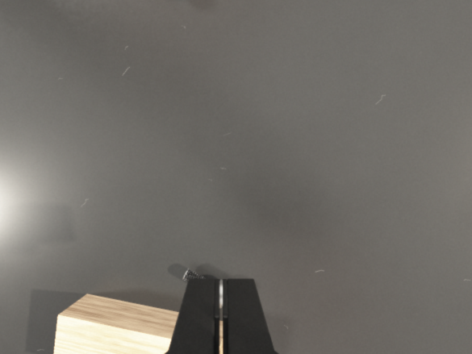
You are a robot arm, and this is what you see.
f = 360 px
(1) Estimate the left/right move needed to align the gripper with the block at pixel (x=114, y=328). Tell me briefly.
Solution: Roughly 2.4 in left for the block at pixel (x=114, y=328).
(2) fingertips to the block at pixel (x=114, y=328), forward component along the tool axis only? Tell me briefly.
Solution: Estimated 2.9 in.
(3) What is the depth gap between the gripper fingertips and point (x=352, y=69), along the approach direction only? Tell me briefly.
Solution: Close to 4.3 in.
